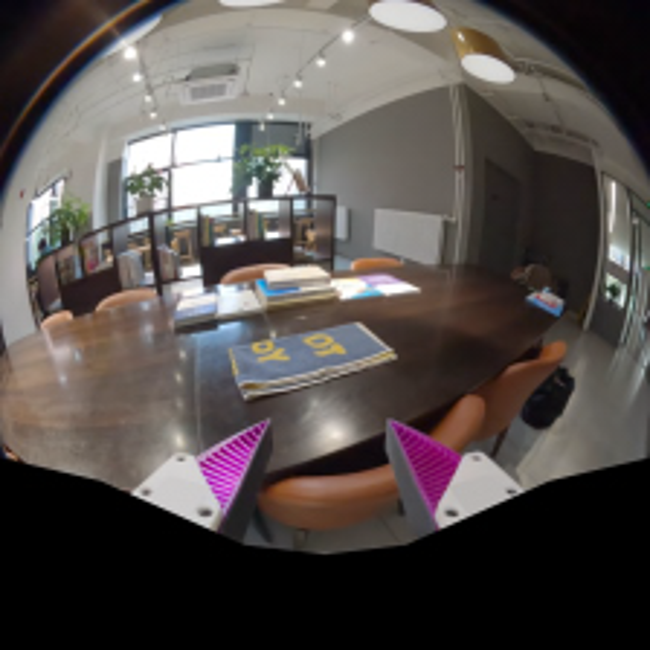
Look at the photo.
Input: From the camera, how far is point column 349, row 410 (inches)? Spell it out.
Output: seventeen inches
Input: Let me know the depth of point column 343, row 442. In inches, please. Spell it out.
Output: fifteen inches
Input: What's the range from the camera to point column 195, row 393 (inches)? Spell it out.
Output: eighteen inches
Input: Checking: how far is point column 442, row 248 from my camera right now (inches)? Spell it out.
Output: one hundred thirteen inches
Input: the camera and point column 262, row 396 more than 33 inches apart? Return a boolean.
Output: false
